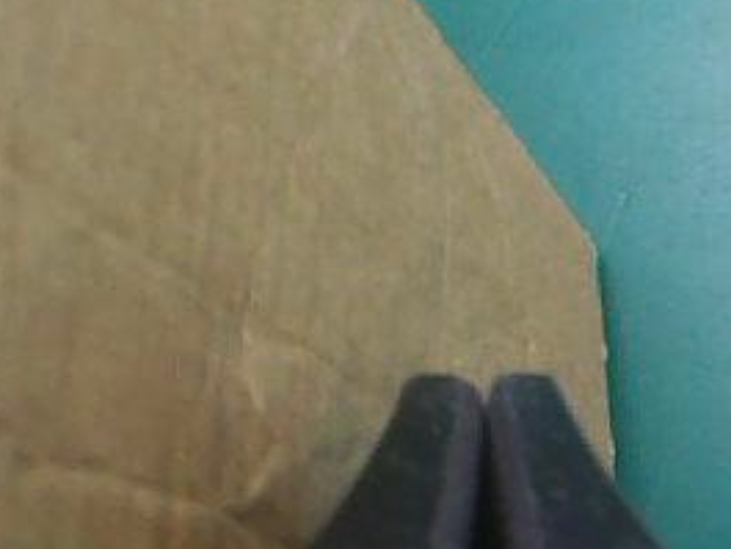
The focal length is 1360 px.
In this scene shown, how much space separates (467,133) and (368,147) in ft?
0.133

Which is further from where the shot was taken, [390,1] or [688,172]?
[688,172]

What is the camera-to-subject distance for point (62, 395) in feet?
0.311

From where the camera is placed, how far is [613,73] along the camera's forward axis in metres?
0.266

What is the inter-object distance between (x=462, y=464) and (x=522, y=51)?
18.4 centimetres

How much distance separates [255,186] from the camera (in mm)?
124

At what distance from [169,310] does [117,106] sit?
1.6 centimetres

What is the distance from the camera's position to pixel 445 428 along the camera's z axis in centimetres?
10.7

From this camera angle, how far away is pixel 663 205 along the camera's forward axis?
0.258 metres

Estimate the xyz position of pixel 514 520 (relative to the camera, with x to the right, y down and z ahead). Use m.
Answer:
(0.010, 0.017, 0.095)

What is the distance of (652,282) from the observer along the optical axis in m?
0.257

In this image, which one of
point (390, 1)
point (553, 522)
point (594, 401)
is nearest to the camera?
point (553, 522)

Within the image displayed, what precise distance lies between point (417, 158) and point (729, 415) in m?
0.108

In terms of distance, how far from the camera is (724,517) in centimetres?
24.5

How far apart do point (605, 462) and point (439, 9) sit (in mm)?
100

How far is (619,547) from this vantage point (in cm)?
9.1

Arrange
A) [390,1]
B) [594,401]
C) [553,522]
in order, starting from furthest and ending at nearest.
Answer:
[594,401], [390,1], [553,522]

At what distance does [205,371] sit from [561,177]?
16.5cm

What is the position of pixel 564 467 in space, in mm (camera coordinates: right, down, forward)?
(15, 14, 101)

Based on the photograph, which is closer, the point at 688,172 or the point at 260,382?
the point at 260,382

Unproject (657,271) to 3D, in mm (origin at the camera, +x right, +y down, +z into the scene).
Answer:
(55, 0, 257)

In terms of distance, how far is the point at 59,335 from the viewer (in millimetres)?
95

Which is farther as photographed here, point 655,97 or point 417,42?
point 655,97
